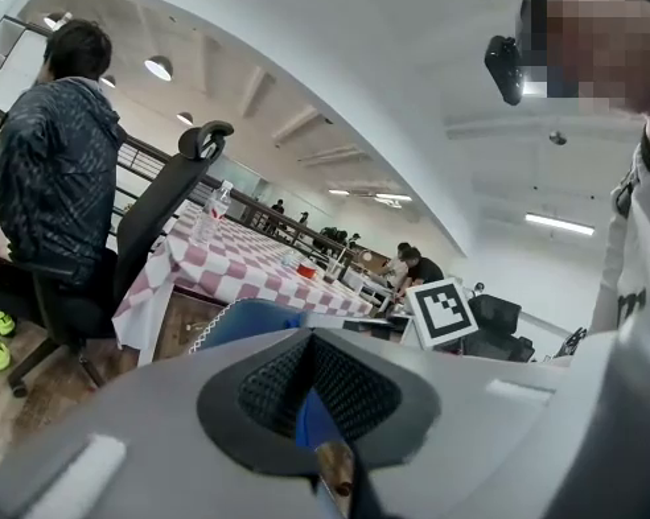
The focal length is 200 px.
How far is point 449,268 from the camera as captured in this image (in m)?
4.32

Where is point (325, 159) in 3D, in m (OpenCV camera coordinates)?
(0.044, -2.777, 5.101)

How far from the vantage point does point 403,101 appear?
6.524 feet

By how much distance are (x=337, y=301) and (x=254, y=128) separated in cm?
558.5

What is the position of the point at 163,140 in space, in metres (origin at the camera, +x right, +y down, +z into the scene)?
(-3.819, -2.715, 3.340)

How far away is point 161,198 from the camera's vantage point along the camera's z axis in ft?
1.47

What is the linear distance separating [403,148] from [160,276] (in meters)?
2.70

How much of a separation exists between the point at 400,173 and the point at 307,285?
7.041 feet

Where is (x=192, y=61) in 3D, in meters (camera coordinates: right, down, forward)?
(-2.802, -4.151, 2.465)

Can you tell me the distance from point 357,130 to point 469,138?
1.98 metres

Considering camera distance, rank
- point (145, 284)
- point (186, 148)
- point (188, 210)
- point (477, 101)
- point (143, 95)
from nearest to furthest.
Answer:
point (145, 284), point (186, 148), point (188, 210), point (477, 101), point (143, 95)

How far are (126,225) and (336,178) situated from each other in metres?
5.88

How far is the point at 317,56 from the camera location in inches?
52.22

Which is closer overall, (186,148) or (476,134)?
(186,148)

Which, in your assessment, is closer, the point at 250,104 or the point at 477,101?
the point at 477,101

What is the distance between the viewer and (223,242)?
76.6 cm

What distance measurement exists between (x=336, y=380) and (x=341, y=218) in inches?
237.71

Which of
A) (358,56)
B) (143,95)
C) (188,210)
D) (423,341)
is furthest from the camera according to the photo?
(143,95)

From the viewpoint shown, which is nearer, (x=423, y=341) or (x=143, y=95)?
(x=423, y=341)

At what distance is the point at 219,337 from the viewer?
0.26 meters

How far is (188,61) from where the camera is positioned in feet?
8.09

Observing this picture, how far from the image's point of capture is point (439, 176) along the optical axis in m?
2.75

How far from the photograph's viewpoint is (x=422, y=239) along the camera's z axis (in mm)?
4831
